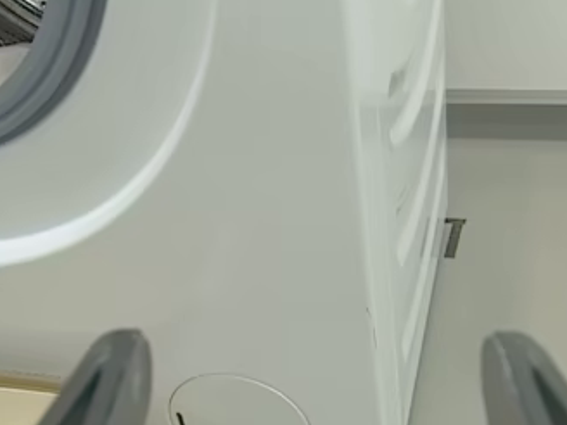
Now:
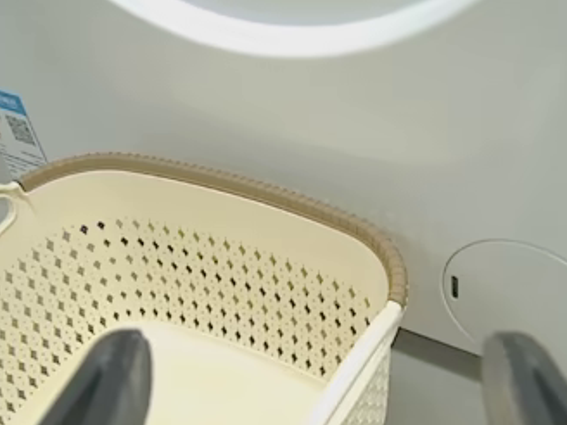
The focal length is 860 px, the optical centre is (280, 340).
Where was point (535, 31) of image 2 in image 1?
[184, 219]
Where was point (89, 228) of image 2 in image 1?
out of view
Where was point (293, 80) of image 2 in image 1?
[9, 283]
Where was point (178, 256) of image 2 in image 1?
out of view
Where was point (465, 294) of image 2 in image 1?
out of view
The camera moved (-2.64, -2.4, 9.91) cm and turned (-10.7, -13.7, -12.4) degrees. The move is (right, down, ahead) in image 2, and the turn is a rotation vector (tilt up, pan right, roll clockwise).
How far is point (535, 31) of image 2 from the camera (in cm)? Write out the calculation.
Same point in image 1: (184, 219)
Lens distortion: small
Without the rotation = (184, 219) rotated by (10.7, 13.7, 12.4) degrees = (438, 52)
Shift in x = 438 - 535 = -97 px
Pixels from centre = 438 - 280 = 158 px
Depth = (focal length * move right - pixels from centre * move ahead) / shift = (860 * (-2.64) - 158 * 9.91) / (-97) = (-2270.4 - 1565.78) / (-97) = -3836.18 / (-97) = 39.5 cm
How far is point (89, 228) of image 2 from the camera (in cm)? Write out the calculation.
Same point in image 1: out of view, so can't triangulate
Estimated depth ≈ 59.3 cm
